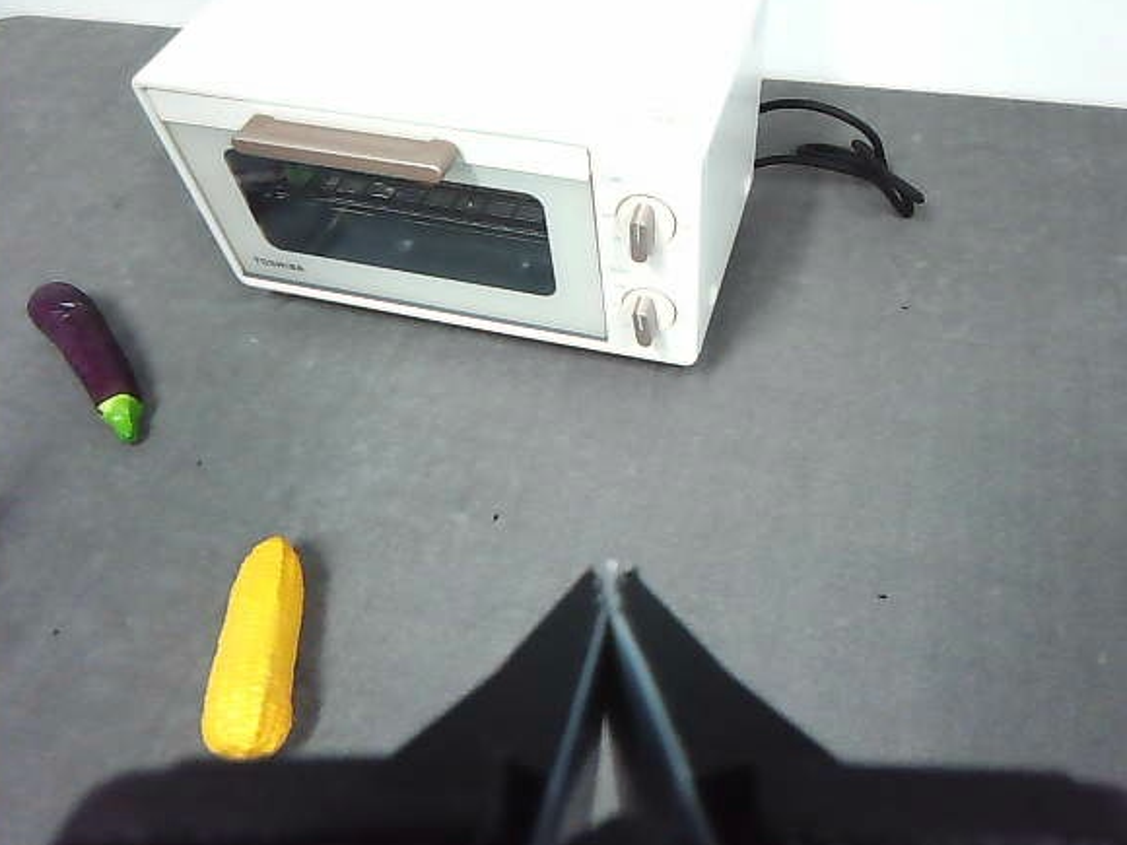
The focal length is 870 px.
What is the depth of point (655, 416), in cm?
62.1
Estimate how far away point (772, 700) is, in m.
0.499
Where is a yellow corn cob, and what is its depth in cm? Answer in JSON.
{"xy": [247, 706], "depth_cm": 46.7}
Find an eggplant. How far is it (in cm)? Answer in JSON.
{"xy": [63, 311], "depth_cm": 64.3}
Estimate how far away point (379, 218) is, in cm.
58.9
